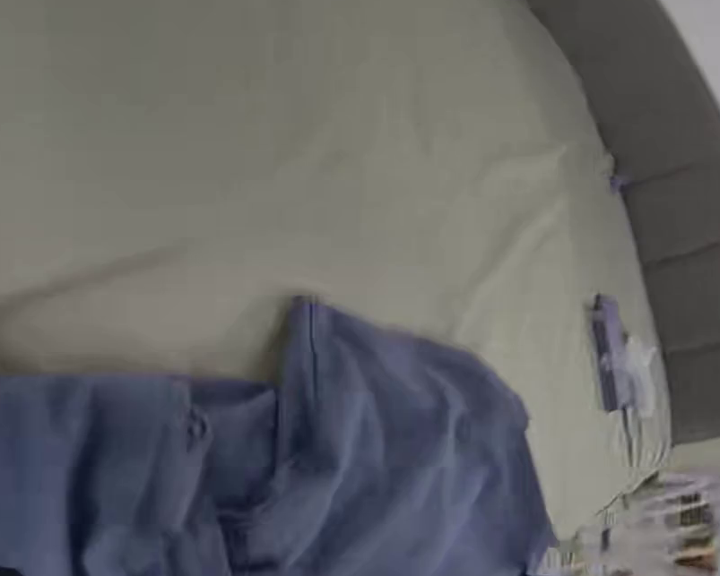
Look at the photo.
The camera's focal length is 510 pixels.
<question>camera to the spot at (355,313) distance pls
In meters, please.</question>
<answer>0.270 meters</answer>
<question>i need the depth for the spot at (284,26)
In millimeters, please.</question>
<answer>303 millimeters</answer>
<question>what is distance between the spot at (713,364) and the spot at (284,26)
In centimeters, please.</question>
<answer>87.9 centimeters</answer>
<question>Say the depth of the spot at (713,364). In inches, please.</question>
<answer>30.7 inches</answer>
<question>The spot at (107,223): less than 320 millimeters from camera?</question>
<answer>Yes</answer>
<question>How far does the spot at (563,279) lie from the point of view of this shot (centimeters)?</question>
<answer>57.4 centimeters</answer>
